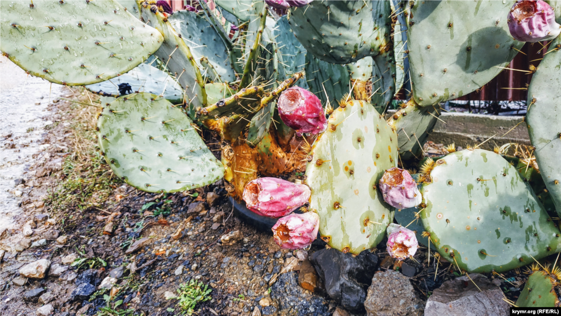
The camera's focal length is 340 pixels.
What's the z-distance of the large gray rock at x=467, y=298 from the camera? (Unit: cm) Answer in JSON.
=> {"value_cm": 34}
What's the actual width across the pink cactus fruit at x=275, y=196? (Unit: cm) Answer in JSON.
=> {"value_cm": 3}
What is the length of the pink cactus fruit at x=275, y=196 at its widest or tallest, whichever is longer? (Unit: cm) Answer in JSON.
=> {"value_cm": 6}
